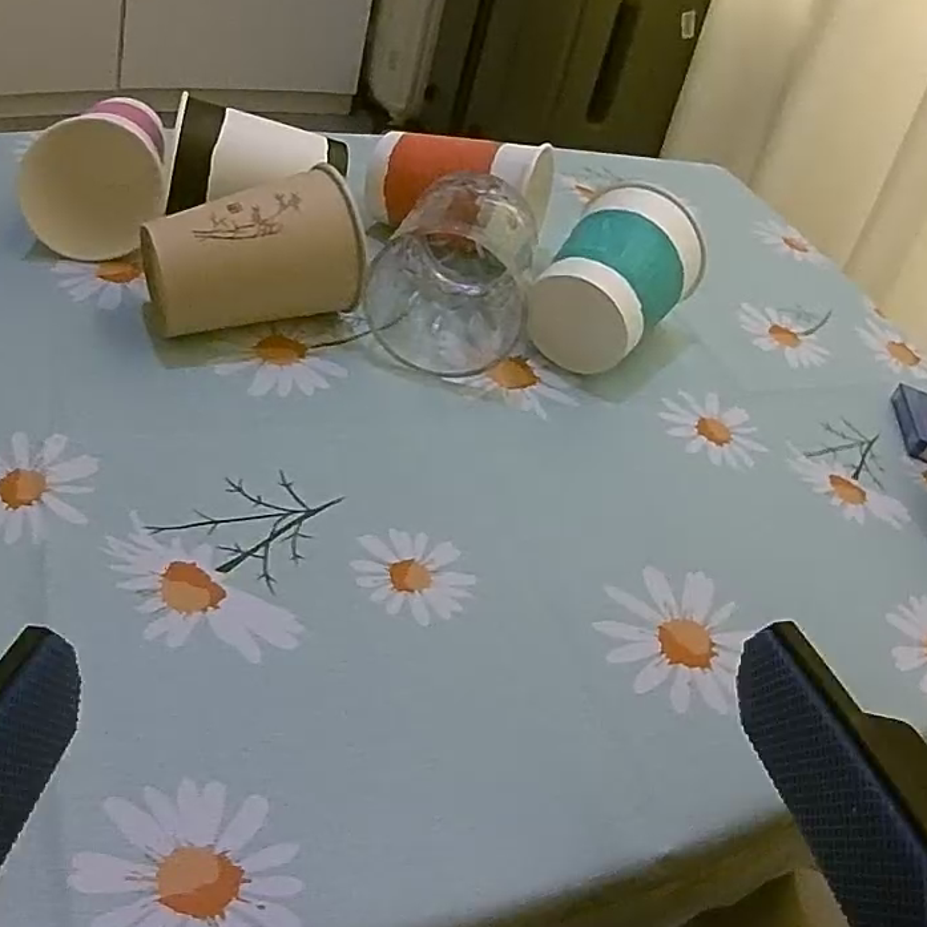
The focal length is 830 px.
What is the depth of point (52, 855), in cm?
17.8
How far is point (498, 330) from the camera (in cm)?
39.8
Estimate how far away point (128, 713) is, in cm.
21.7
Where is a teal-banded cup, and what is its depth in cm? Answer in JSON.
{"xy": [628, 262], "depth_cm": 36.8}
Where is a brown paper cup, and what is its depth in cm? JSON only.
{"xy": [281, 250], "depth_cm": 33.4}
